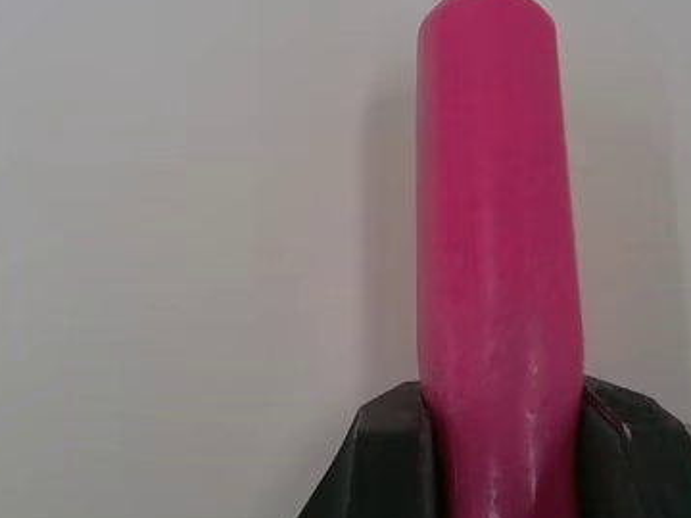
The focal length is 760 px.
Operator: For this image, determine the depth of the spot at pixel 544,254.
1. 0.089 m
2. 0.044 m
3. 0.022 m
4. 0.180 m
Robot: 1. 0.089 m
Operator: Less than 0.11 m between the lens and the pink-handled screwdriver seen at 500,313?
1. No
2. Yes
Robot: 2. Yes
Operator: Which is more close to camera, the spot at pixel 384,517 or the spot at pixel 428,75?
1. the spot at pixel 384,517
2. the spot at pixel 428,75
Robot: 1. the spot at pixel 384,517
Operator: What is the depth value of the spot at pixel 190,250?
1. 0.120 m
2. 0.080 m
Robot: 1. 0.120 m
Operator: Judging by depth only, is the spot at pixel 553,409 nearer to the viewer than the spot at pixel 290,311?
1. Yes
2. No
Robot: 1. Yes
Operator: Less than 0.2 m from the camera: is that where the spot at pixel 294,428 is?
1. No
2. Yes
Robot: 2. Yes
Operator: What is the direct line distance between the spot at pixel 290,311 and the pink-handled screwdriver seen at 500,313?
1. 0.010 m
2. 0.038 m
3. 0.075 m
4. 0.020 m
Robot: 2. 0.038 m
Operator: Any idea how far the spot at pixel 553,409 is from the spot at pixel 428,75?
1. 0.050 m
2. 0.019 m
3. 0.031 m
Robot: 1. 0.050 m
